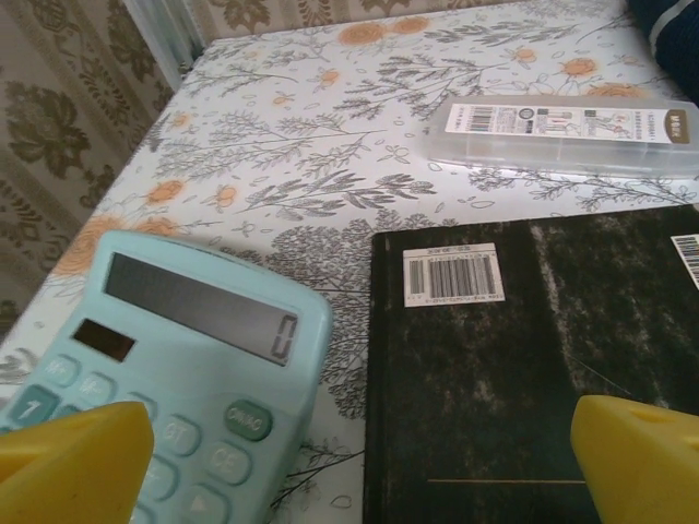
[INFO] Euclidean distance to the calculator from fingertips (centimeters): 10.0
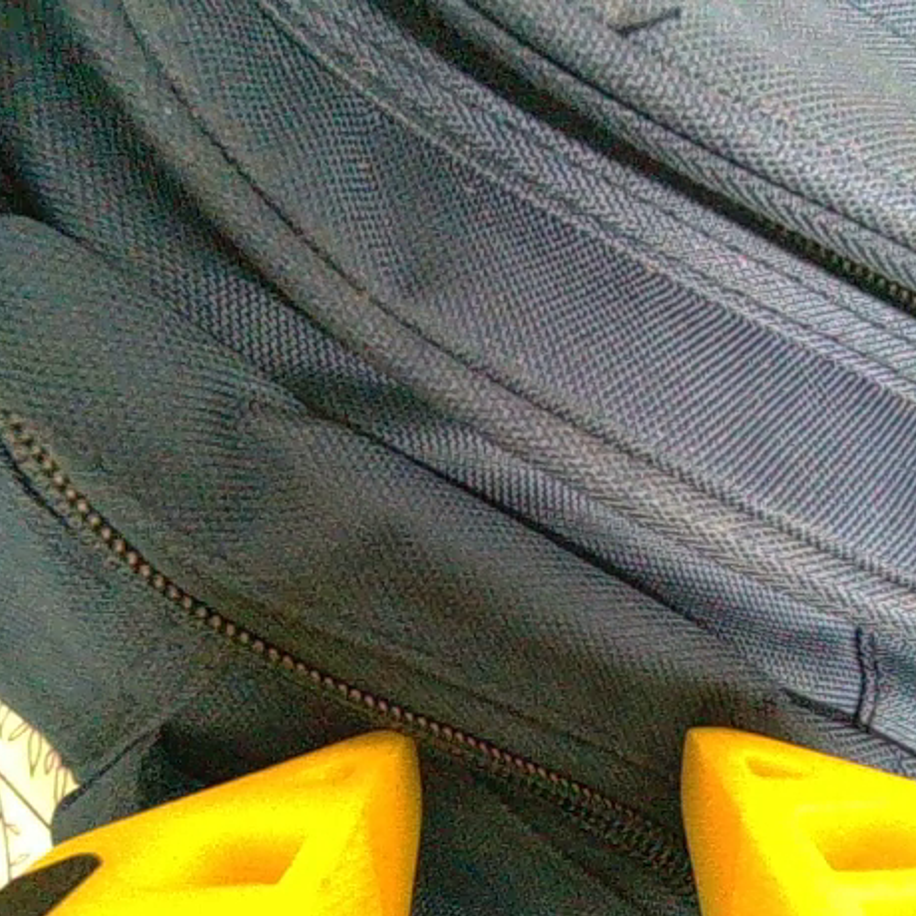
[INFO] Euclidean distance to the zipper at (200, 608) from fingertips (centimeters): 4.6
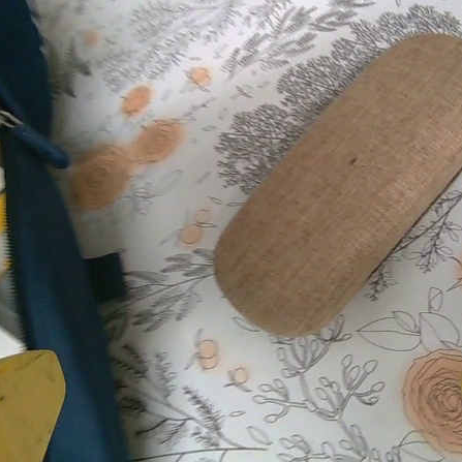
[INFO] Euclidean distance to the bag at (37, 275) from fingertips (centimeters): 11.3
